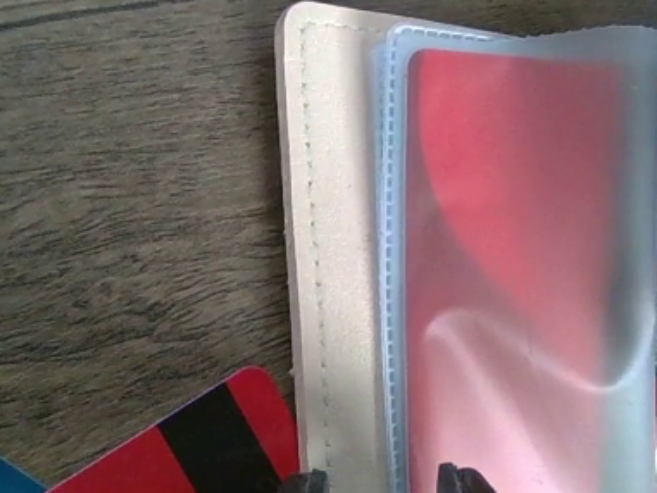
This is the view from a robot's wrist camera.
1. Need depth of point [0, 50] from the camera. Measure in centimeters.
Seen from the camera, point [0, 50] lies at a depth of 9.2 cm.
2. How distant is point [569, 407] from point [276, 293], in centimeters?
As the crow flies, point [276, 293] to point [569, 407] is 5.1 cm.
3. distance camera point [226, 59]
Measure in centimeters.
The estimated depth of point [226, 59] from the camera is 10.5 cm.
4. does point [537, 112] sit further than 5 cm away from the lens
Yes.
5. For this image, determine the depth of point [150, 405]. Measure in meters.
The distance from the camera to point [150, 405] is 0.094 m.
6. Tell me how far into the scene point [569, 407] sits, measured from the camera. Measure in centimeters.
Looking through the camera, point [569, 407] is about 10.7 cm away.
